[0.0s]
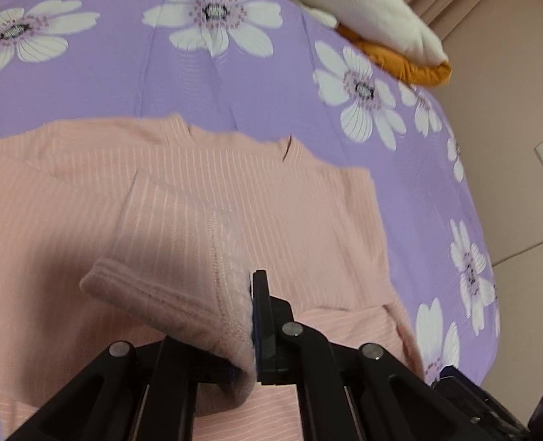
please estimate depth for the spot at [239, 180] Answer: 0.203 m
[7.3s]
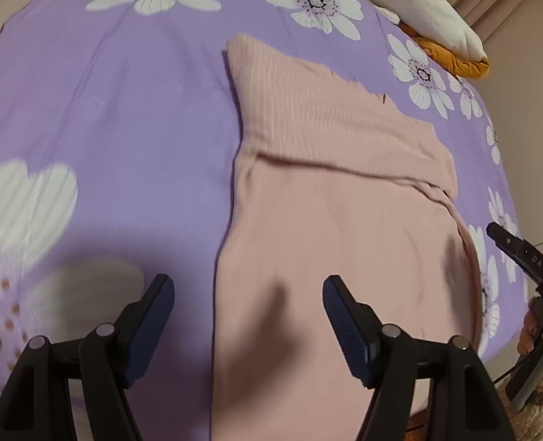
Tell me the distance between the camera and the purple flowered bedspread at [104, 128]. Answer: 0.146 m
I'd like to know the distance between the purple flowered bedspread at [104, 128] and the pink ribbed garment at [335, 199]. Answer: 0.186 m
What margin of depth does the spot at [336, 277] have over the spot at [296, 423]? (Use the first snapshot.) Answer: 0.076 m
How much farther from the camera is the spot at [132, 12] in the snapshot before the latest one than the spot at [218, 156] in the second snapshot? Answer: 0.069 m
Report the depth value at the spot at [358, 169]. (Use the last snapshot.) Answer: 0.230 m
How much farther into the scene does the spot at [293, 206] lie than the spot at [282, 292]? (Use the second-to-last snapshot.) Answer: 0.043 m
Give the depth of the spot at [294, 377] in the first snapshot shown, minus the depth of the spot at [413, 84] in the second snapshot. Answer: -0.367 m
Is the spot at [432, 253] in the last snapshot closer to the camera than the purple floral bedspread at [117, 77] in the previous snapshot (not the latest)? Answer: no
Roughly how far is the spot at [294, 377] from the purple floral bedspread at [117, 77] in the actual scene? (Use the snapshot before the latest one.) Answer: 0.277 m
